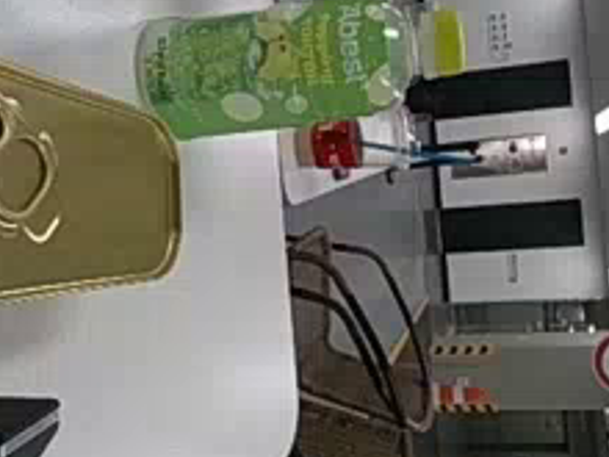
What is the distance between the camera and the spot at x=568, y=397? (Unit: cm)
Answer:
515.2cm
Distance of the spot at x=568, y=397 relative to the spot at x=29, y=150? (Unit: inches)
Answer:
225.2in
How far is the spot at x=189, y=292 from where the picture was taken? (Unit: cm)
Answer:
32.6cm
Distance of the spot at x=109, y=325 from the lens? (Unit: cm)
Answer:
26.1cm
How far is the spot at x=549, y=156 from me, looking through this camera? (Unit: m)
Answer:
8.017m
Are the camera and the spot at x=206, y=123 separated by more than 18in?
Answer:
no
